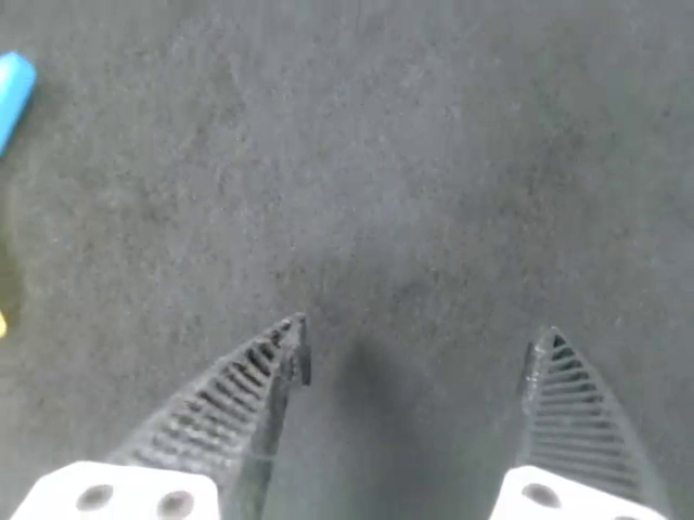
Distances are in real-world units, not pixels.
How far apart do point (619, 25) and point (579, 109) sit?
34 millimetres

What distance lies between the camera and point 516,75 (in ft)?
0.53

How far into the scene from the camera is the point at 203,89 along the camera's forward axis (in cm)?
15.3

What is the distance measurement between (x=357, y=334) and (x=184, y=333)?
5.0 cm

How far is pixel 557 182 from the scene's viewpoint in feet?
0.51

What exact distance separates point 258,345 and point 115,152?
8.1 cm

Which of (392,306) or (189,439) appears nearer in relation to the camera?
(189,439)

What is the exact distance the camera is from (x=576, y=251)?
0.504ft

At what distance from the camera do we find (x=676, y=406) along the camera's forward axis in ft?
0.49

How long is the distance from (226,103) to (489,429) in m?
0.13

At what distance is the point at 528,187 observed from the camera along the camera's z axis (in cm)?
15.5

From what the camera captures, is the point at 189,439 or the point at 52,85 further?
the point at 52,85

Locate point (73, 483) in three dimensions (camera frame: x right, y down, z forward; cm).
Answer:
(-4.2, 3.4, 7.3)

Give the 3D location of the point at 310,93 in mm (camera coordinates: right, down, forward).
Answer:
(-14, -53, 155)

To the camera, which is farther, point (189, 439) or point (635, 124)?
point (635, 124)

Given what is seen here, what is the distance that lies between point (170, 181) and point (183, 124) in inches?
0.73

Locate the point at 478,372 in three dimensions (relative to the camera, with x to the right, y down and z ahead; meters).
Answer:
(0.037, 0.033, 0.146)

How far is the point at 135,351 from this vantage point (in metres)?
0.14

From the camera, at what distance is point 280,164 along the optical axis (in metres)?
0.15

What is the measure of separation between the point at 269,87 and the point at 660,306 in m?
0.14

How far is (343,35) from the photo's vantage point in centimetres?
15.8
